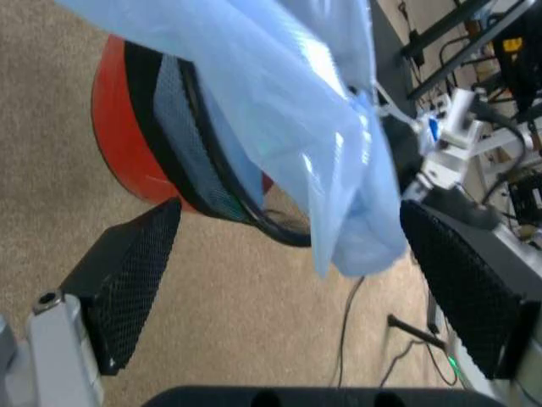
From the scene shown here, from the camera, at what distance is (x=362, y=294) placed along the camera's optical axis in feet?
2.69

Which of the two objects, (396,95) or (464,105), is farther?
(396,95)

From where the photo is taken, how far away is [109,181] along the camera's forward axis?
422mm

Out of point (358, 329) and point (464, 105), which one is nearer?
point (464, 105)

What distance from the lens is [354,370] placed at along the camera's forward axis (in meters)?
0.73

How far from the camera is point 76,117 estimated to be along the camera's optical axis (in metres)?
0.41

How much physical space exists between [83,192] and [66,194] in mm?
20

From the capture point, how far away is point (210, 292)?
0.49m

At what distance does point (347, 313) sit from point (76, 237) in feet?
2.10

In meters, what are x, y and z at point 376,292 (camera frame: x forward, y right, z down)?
(0.883, 0.345, 0.210)

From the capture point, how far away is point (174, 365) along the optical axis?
0.42 meters

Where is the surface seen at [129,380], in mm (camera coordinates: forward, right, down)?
(377, -194, 181)

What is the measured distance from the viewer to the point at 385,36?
1.26 m

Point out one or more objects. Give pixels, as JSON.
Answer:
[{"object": "bin", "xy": [181, 140]}]

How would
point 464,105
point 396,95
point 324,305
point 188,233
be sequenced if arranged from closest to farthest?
point 464,105
point 188,233
point 324,305
point 396,95

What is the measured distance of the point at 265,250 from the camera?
1.965 ft

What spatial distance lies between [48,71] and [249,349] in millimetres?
469

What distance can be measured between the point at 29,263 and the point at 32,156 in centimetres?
11.0
